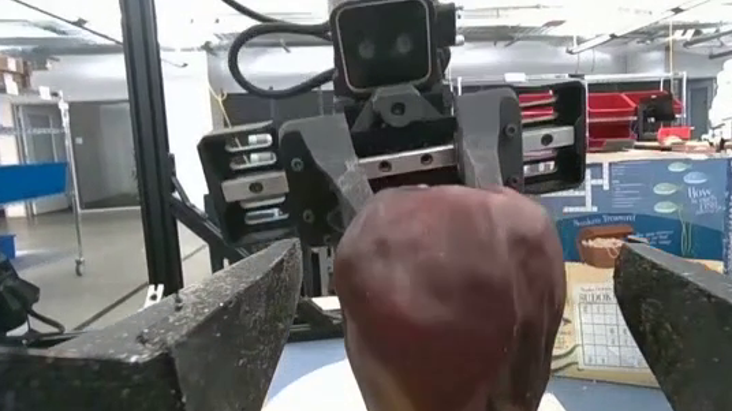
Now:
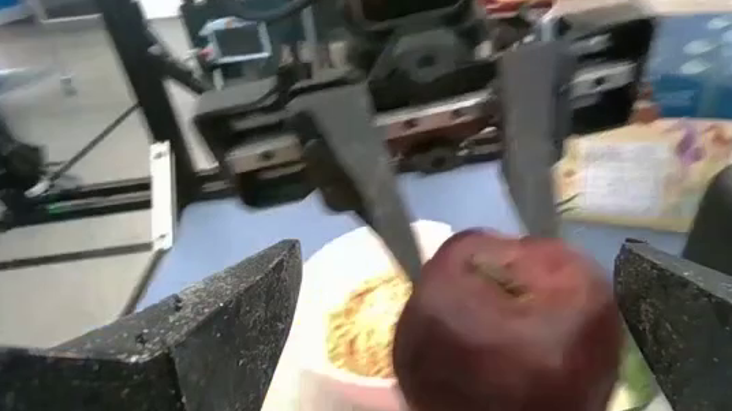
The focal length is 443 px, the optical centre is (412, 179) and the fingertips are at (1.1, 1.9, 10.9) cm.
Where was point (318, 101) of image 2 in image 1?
[304, 123]
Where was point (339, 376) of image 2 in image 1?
out of view
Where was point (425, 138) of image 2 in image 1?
[399, 182]
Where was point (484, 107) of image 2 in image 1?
[450, 153]
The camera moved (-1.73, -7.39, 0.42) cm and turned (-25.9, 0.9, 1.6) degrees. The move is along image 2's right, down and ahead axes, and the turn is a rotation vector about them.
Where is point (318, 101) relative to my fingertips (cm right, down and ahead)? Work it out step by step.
Match in image 1: (304, 123)
Lens distortion: small
Corrected for the turn = (304, 123) rotated by (25.9, -0.9, -1.6) degrees = (271, -107)
Disparity in y = -107 - 101 = -208 px
Pixels from centre = -107 - 179 = -286 px
Depth = (focal length · move down - pixels from centre · move ahead) / disparity = (443 · (-7.39) - (-286) · 0.42) / (-208) = (-3273.77 - (-120.12)) / (-208) = -3153.65 / (-208) = 15.2 cm
Right of the camera = (x - centre x) · depth / focal length = (318 - 412) · 15.2 / 443 = -3.2 cm
Down from the camera = (y - centre y) · depth / focal length = (101 - 179) · 15.2 / 443 = -2.7 cm
Offset = (right, down, depth) - fingertips = (-3.2, -2.7, 15.2) - (1.1, 1.9, 10.9) = (-4.3, -4.6, 4.3) cm
Between the fingers? no
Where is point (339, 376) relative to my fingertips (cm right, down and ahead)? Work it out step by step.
Match in image 1: out of view, so can't triangulate
Depth ≈ 30.1 cm
Right of the camera = (x - centre x) · depth / focal length = (339 - 412) · 30.1 / 443 = -5.0 cm
Down from the camera = (y - centre y) · depth / focal length = (376 - 179) · 30.1 / 443 = 13.4 cm
Offset = (right, down, depth) - fingertips = (-5.0, 13.4, 30.1) - (1.1, 1.9, 10.9) = (-6.1, 11.5, 19.2) cm
Between the fingers? no
